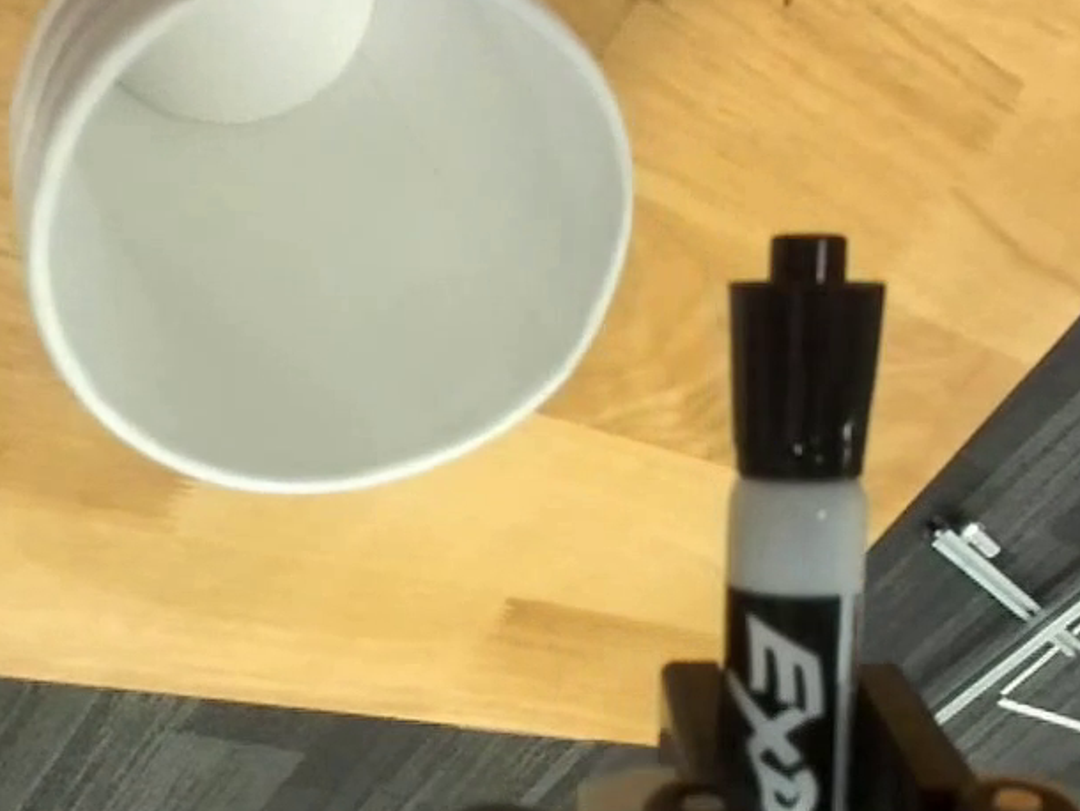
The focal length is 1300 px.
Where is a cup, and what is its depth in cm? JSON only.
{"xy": [323, 160], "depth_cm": 26.7}
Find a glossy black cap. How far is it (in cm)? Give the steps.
Location: (802, 314)
Edge pixels: (806, 236), (806, 478)
Apparent size = 478 - 236 = 242 px
Actual size ≈ 2.9 cm
Depth = focal length · actual size / apparent size = 1300 · 2.9 / 242 = 15.6 cm
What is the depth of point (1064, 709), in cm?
274.7
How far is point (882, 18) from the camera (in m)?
0.350
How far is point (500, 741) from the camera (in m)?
2.106
